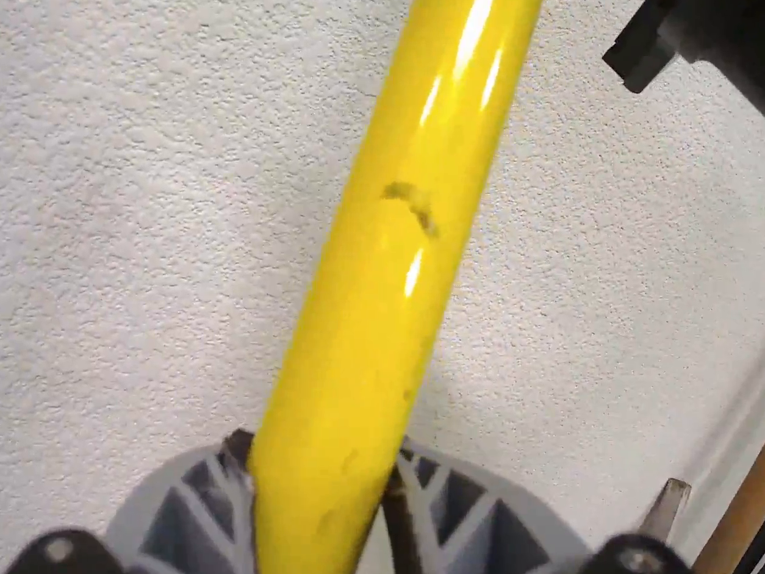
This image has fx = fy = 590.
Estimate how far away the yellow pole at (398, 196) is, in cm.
11.2
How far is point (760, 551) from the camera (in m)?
0.644
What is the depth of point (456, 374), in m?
0.376
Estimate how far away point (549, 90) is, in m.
0.335
